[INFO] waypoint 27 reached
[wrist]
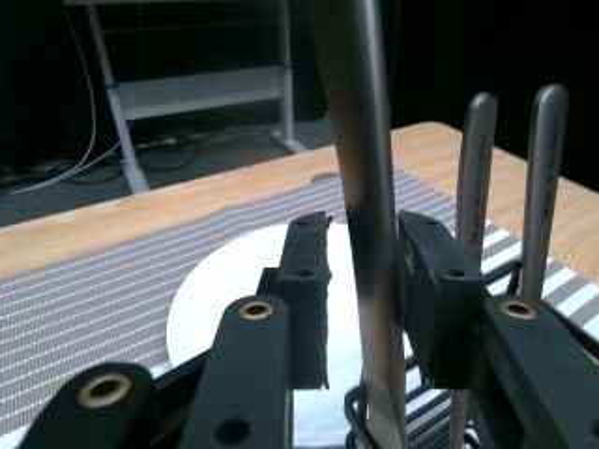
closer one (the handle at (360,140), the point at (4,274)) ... handle at (360,140)
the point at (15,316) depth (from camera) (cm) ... 31
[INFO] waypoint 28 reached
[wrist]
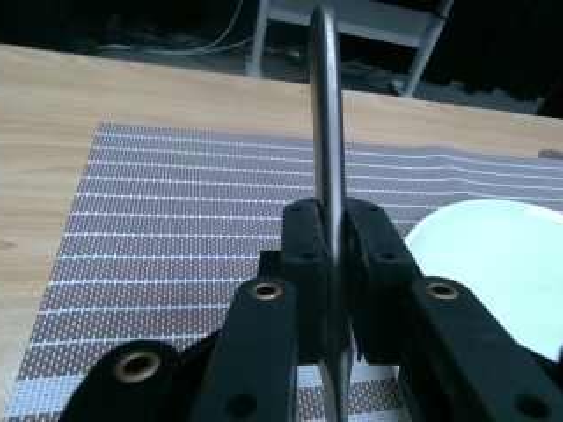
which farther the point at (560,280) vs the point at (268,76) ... point at (268,76)
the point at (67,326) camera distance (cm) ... 14
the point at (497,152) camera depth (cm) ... 30
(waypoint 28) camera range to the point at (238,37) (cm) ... 174
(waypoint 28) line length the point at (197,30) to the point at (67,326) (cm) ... 184
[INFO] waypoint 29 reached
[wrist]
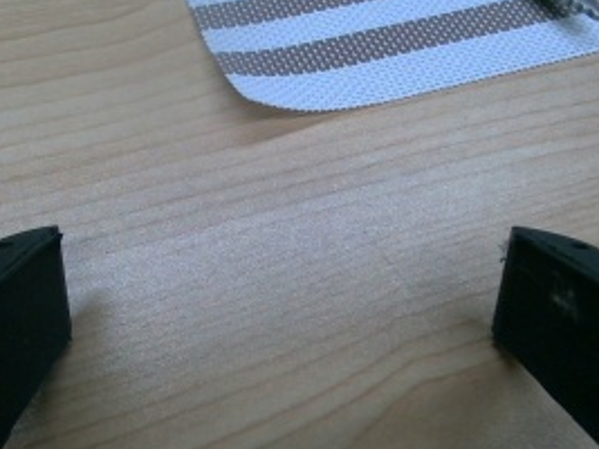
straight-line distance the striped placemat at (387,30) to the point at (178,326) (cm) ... 10
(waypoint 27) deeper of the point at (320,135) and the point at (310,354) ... point at (320,135)
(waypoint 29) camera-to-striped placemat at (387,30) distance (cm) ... 14
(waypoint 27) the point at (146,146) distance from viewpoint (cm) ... 198
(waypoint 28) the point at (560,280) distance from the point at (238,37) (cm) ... 179
